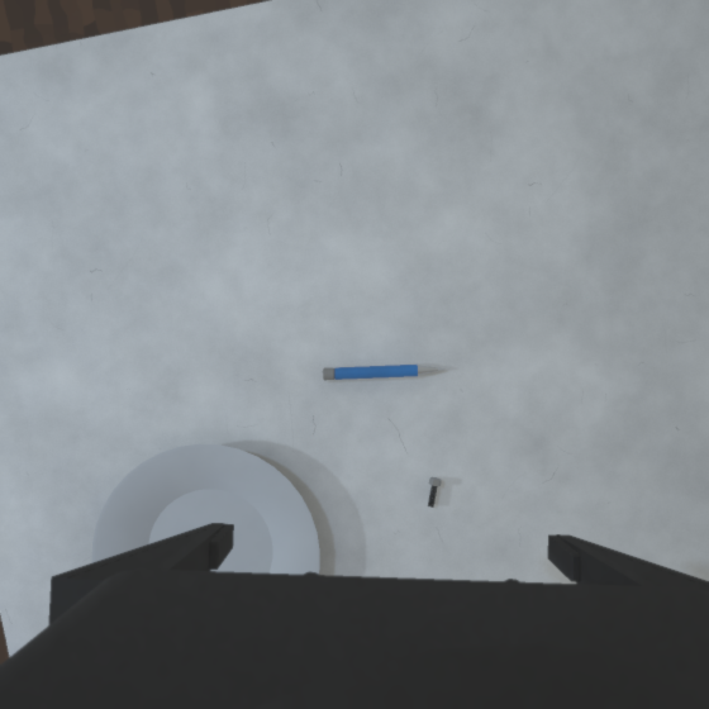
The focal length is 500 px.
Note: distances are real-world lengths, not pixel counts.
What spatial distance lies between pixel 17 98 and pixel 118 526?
327 millimetres

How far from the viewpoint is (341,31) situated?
0.37 metres

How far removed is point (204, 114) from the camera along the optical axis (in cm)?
37.0

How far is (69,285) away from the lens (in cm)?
37.3

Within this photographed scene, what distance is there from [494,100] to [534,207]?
8.4 cm

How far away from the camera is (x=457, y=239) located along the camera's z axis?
0.37 meters

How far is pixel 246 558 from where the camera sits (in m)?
0.37

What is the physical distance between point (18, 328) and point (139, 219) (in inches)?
4.85

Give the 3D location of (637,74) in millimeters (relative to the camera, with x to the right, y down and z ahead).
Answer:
(209, -207, 367)

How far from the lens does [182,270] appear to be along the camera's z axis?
37.2cm

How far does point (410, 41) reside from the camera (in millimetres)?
367

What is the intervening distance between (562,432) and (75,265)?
387mm

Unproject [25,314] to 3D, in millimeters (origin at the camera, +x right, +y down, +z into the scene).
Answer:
(-247, -30, 374)

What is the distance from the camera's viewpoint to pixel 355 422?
0.37 m
